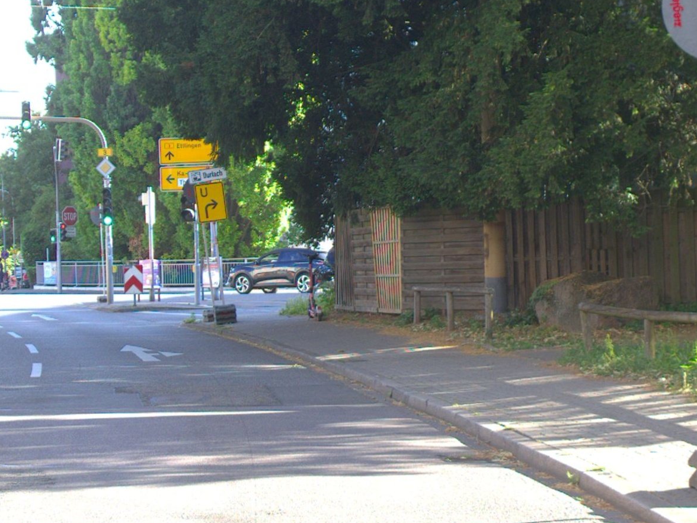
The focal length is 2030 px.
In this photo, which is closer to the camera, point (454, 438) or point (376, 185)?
point (454, 438)

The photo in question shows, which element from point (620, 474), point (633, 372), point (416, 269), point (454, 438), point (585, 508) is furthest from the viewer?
point (416, 269)

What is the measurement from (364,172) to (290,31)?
3.56m

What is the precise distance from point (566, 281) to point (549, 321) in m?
0.69

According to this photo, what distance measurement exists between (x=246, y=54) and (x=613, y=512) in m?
20.5

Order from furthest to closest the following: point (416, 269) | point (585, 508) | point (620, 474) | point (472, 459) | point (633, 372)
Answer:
point (416, 269)
point (633, 372)
point (472, 459)
point (620, 474)
point (585, 508)

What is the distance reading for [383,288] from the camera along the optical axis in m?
35.3

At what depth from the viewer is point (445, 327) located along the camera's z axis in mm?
29019

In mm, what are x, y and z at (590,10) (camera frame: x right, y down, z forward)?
(3564, -3670, 30071)

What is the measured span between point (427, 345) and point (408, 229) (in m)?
7.32

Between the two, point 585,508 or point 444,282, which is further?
point 444,282

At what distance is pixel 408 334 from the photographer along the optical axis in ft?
93.4

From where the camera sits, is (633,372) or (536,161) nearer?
(633,372)

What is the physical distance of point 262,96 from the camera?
102 feet

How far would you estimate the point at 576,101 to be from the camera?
2681 cm

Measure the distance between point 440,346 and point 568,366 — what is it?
4.93m

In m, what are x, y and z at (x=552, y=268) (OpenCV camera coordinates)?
(3.06, 0.11, 30.69)

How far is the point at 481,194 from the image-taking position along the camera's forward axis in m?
28.1

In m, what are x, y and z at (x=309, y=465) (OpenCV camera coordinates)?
(-0.27, 1.36, 13.63)

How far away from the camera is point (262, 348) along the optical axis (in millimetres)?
28897

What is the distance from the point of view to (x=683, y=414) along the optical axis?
15645 mm

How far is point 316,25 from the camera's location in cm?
3157

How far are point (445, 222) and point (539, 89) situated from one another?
4.81 metres
